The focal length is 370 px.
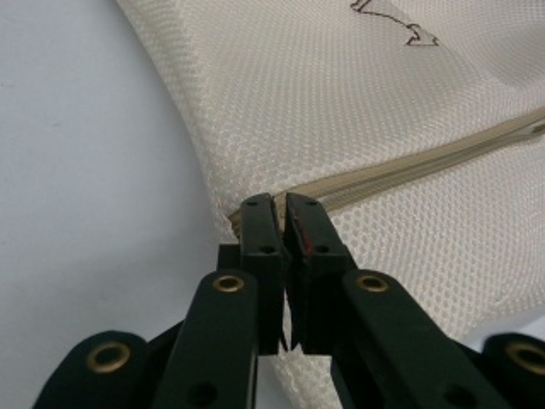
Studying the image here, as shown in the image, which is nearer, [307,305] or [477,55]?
[307,305]

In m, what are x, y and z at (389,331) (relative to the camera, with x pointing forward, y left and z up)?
(0.061, -0.019, -0.020)

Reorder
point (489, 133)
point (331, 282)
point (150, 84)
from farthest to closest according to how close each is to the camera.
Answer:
1. point (489, 133)
2. point (150, 84)
3. point (331, 282)

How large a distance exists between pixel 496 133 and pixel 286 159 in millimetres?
164

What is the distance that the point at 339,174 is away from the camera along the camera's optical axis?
0.18 metres

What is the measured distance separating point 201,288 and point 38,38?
0.19 metres

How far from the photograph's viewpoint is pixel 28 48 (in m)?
0.18

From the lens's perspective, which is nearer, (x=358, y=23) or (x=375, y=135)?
(x=375, y=135)

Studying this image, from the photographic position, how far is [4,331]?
122 millimetres

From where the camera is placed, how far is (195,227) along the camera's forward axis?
0.547 feet

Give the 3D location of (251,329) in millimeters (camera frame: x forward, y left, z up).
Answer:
(61, 4, -21)

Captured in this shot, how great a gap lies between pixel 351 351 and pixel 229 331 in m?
0.03

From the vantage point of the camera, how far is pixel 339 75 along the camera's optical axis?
0.785 ft

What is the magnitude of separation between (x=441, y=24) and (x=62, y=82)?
12.07 inches

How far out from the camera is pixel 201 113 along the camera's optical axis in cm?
17.3

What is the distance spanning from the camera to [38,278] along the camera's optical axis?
13.4cm

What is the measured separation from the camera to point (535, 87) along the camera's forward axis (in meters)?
0.30

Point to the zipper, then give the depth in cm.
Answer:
(428,157), 21.3 cm
